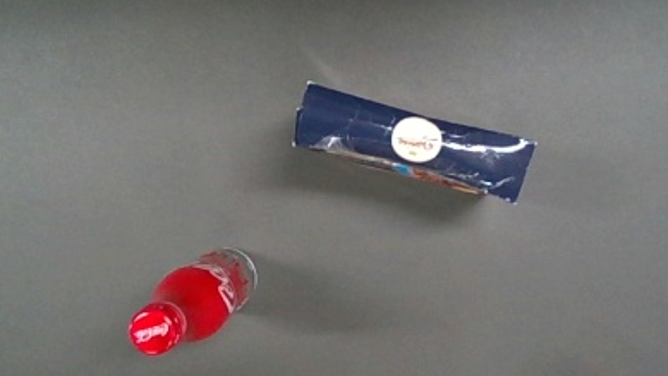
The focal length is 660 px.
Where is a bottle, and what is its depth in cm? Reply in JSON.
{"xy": [200, 296], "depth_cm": 43.5}
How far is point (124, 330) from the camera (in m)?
0.571
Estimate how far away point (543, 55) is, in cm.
54.8
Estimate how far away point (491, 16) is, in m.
0.546
